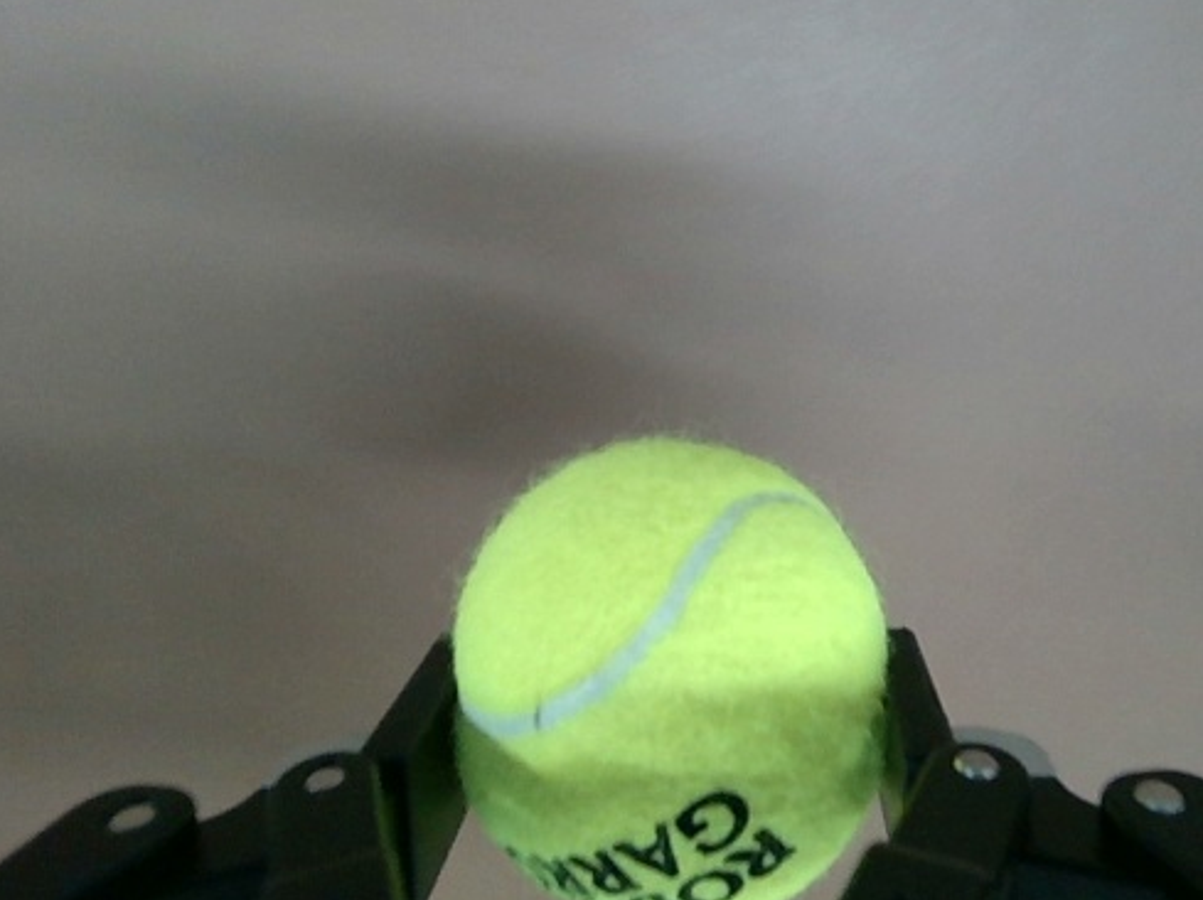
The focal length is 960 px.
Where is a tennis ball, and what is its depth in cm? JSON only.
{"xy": [670, 625], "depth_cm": 12.5}
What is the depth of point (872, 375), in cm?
37.5
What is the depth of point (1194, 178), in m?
0.365
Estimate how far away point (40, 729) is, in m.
0.387
